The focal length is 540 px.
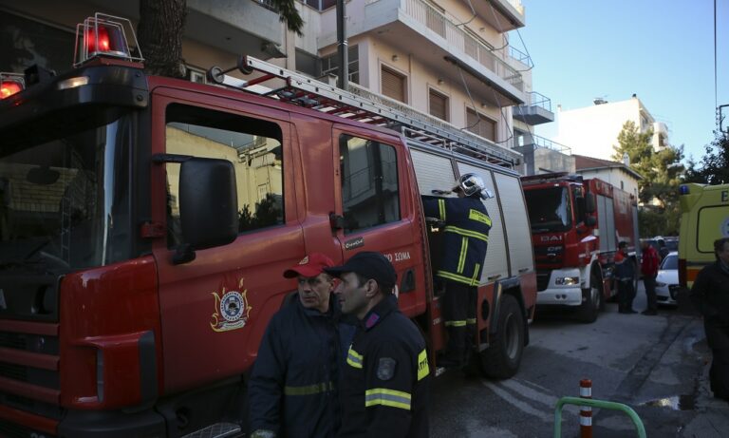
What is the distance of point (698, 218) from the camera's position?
7836mm

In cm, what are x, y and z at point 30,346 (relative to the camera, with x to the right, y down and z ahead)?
(-162, 62, 261)

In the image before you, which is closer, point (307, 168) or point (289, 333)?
point (289, 333)

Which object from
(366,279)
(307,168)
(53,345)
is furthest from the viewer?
(307,168)

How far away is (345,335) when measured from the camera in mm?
2377

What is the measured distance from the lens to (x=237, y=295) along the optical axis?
2877 millimetres

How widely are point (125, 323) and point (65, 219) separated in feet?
2.40

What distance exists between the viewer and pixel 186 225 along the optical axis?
2.41 meters

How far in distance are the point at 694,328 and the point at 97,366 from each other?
1037cm

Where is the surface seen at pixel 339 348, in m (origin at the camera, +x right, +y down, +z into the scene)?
(-0.11, 0.57, 2.36)

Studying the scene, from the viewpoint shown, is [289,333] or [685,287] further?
[685,287]

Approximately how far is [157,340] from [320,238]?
1.21m

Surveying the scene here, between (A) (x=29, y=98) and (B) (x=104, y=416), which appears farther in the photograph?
(A) (x=29, y=98)

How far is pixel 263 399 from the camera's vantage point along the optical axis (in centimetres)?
229

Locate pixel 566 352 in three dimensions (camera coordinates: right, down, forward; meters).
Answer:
(2.95, 1.96, 7.88)

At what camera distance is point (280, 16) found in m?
9.66

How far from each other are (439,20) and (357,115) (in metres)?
13.7

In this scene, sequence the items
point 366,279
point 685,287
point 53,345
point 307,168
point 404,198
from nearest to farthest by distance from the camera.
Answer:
point 366,279
point 53,345
point 307,168
point 404,198
point 685,287

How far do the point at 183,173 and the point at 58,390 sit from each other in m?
1.15

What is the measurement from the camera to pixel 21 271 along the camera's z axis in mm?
2744

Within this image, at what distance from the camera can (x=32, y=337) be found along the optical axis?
2.60 m

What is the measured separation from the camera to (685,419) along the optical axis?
501 centimetres

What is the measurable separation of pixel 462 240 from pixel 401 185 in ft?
2.55
